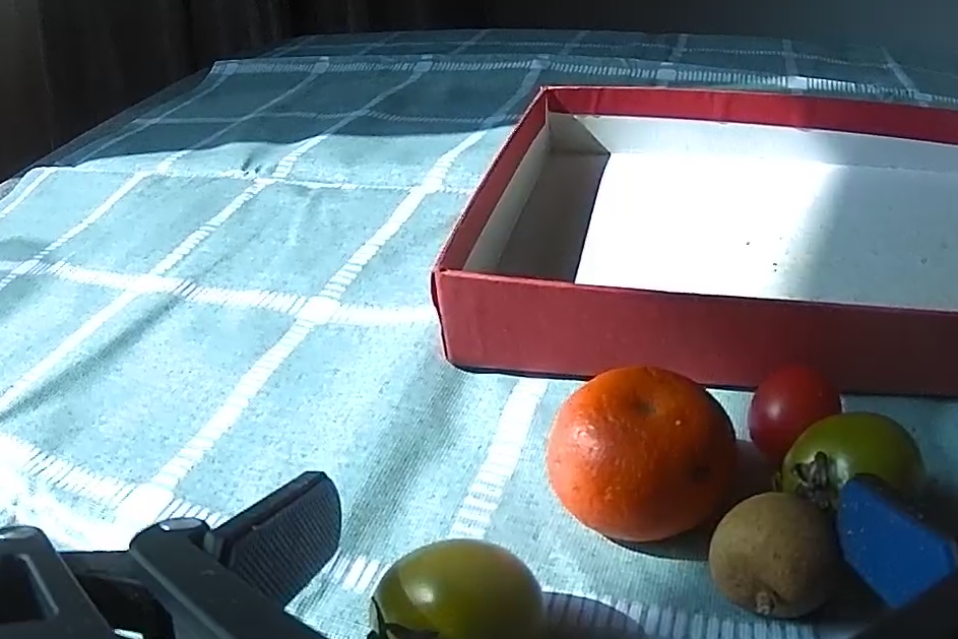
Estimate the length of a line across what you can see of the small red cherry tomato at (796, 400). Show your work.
True size ≈ 2.6 cm
Endpoints: (751, 439), (824, 377)
Size in the image = √((824 − 751)² + (439 − 377)²) = 96 px
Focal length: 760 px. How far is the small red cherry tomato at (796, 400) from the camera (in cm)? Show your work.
Distance from the camera = focal length × true size ÷ size in the image = 760 × 2.6 ÷ 96 = 20.6 cm
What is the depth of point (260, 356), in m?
0.24
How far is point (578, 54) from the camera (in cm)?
58.5
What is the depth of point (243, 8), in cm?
82.7
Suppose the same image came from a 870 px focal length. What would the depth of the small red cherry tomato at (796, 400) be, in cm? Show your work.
Distance from the camera = focal length × true size ÷ size in the image = 870 × 2.6 ÷ 96 = 23.6 cm
